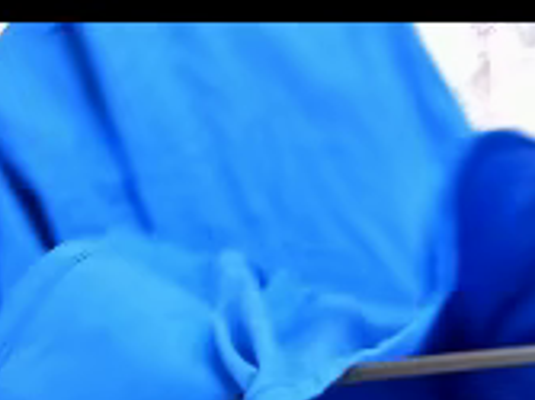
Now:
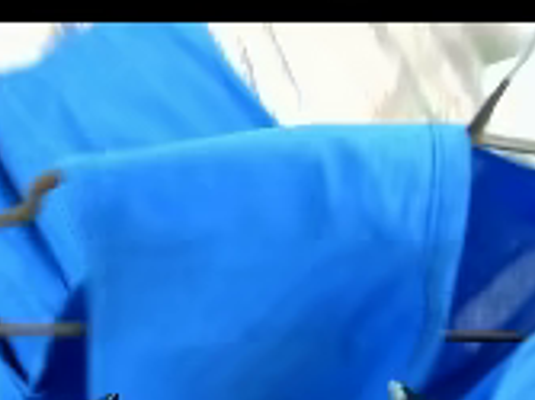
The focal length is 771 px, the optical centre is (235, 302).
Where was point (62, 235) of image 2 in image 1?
[121, 100]
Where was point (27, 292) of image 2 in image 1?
[72, 166]
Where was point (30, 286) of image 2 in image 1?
[76, 159]
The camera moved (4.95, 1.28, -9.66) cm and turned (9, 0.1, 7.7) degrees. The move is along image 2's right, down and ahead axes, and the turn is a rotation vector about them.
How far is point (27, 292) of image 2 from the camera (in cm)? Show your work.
Match in image 1: (72, 166)
Lens distortion: small
Without the rotation = (72, 166) rotated by (-9, -0.1, -7.7) degrees = (64, 311)
Disparity in x = 64 - 27 = 37 px
Pixels from centre = 64 - 235 = -171 px
Depth = (focal length * move right - pixels from centre * move ahead) / disparity = (771 * 4.95 - (-171) * (-9.66)) / 37 = (3816.45 - 1651.86) / 37 = 2164.59 / 37 = 58.5 cm
